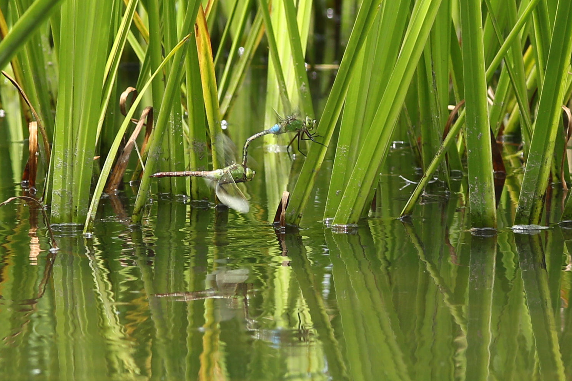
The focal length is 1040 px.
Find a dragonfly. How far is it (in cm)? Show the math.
Position in the image: (222, 184)
Edge pixels: (153, 173), (248, 201)
Apparent size = √((248 - 153)² + (201 - 173)²) = 99 px
True size ≈ 7.1 cm
Distance from the camera = focal length × true size / apparent size = 1040 × 7.1 / 99 = 74.6 cm
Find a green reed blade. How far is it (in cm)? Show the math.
Position in the image: (119, 139)
Edge pixels: (83, 231), (190, 34)
Apparent size = √((190 - 83)² + (231 - 34)²) = 224 px
True size ≈ 15.3 cm
Distance from the camera = focal length × true size / apparent size = 1040 × 15.3 / 224 = 71.0 cm
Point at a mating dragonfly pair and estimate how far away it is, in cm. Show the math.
Position in the image: (242, 169)
Edge pixels: (151, 176), (314, 121)
Apparent size = √((314 - 151)² + (176 - 121)²) = 172 px
True size ≈ 12.3 cm
Distance from the camera = focal length × true size / apparent size = 1040 × 12.3 / 172 = 74.4 cm
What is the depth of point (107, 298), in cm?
60.8
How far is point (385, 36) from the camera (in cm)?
69.6
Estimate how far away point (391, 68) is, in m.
0.702
